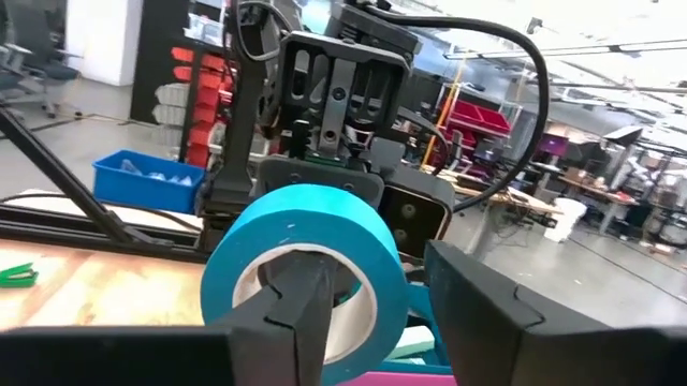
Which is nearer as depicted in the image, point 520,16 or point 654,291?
point 654,291

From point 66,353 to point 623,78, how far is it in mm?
6506

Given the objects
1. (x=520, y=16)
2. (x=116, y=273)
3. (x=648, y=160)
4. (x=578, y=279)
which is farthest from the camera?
(x=648, y=160)

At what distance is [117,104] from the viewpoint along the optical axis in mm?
4256

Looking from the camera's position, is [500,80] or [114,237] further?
[500,80]

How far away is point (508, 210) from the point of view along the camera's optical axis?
9.435 feet

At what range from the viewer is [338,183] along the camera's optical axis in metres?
0.167

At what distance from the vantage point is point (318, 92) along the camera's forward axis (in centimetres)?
17.0

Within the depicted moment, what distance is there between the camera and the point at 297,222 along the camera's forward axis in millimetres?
94

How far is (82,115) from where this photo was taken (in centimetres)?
400.9

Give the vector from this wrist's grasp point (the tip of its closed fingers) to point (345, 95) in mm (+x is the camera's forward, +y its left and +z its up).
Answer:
(55, 11, 66)

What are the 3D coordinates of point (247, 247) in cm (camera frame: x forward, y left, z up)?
(9.7, 2.7, -1.5)

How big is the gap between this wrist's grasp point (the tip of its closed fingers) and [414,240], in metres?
0.114

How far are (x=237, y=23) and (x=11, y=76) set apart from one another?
4.668 metres

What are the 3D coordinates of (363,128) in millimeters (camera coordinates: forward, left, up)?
(178, -9, 34)

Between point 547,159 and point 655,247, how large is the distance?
199.9 cm

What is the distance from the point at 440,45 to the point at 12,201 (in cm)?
540.4

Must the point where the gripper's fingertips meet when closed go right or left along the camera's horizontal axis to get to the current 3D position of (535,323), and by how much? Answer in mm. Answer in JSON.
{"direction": "right", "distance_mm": 21}

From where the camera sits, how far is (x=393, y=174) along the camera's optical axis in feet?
0.722

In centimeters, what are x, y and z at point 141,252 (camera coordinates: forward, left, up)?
(56.0, 33.3, -9.4)

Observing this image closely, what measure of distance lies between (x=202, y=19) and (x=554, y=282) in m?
3.775

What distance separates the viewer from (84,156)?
9.692 ft

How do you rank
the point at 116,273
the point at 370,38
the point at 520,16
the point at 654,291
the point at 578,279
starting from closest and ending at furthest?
the point at 370,38 < the point at 116,273 < the point at 578,279 < the point at 654,291 < the point at 520,16

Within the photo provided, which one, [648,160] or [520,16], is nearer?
[520,16]

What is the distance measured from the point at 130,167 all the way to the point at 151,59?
182.2 centimetres

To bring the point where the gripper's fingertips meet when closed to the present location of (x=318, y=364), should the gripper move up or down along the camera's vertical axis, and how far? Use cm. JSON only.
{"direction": "down", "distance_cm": 2.1}

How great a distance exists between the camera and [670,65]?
14.534 ft
